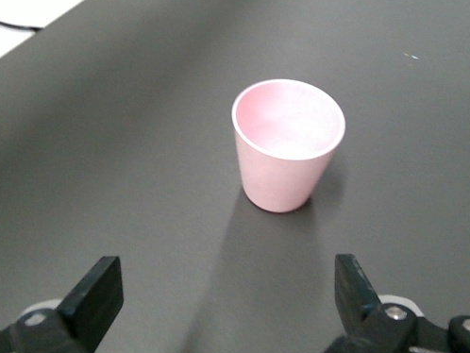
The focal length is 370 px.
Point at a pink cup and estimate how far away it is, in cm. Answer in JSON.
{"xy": [289, 124], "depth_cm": 28.6}
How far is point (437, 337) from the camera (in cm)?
10.1
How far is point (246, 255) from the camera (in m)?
0.265
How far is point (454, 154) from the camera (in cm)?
34.2
